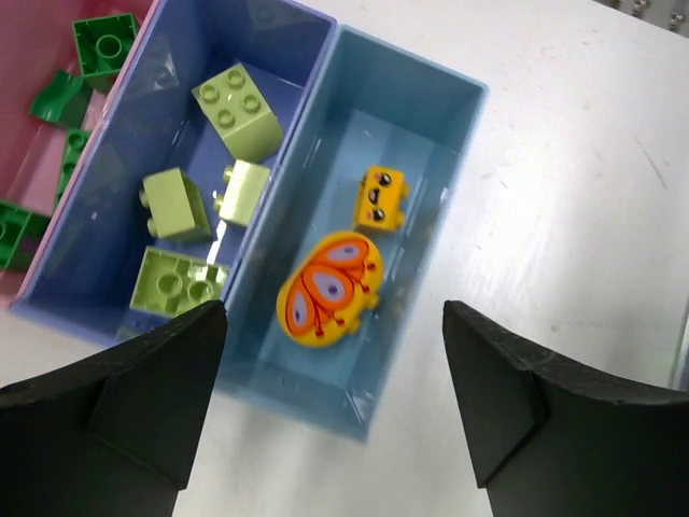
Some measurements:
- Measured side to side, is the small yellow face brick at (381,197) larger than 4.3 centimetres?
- No.
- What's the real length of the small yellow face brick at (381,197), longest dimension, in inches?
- 1.3 inches.
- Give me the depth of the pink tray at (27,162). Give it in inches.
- 9.1 inches.
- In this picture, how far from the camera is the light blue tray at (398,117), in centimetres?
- 24.5 centimetres.
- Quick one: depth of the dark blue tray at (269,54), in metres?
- 0.231 metres.
